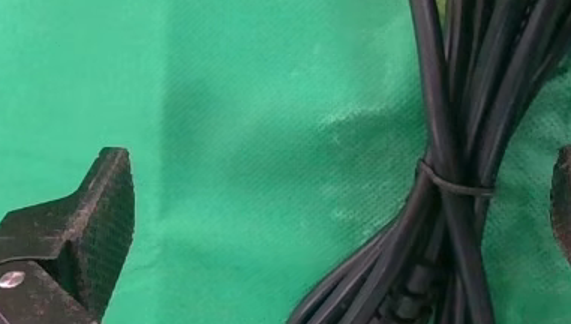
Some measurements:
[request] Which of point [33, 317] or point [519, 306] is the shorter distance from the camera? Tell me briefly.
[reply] Of point [519, 306] and point [33, 317], the one nearer the lens is point [33, 317].
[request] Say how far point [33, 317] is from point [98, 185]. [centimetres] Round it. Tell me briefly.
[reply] Point [33, 317] and point [98, 185] sit about 5 cm from each other.
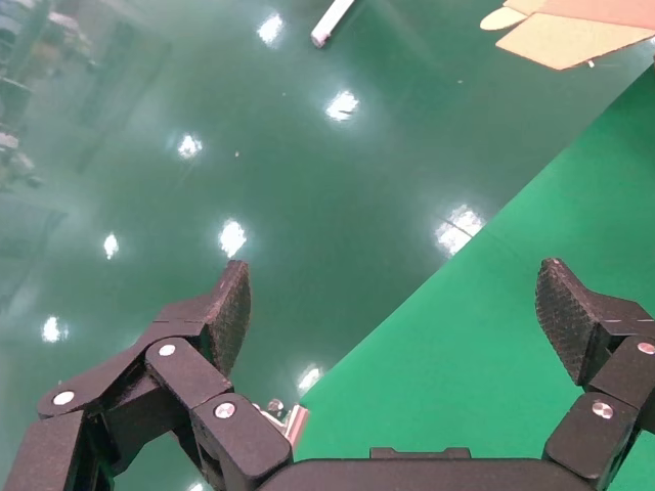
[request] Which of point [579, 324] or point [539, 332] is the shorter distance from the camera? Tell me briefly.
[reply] Of point [539, 332] and point [579, 324], the one nearer the lens is point [579, 324].
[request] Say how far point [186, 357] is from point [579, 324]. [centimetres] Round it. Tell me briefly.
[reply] Point [186, 357] and point [579, 324] sit about 10 cm from each other.
